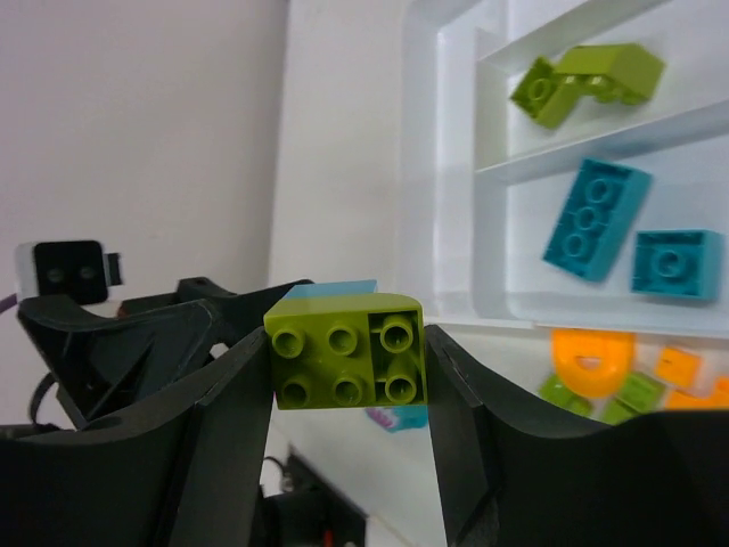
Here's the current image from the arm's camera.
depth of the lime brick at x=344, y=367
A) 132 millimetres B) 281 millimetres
A)

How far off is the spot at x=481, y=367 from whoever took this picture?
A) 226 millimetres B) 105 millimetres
B)

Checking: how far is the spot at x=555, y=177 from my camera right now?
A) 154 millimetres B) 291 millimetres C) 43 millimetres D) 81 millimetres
B)

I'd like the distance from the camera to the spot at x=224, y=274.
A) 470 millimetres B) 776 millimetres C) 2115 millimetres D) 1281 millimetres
B)

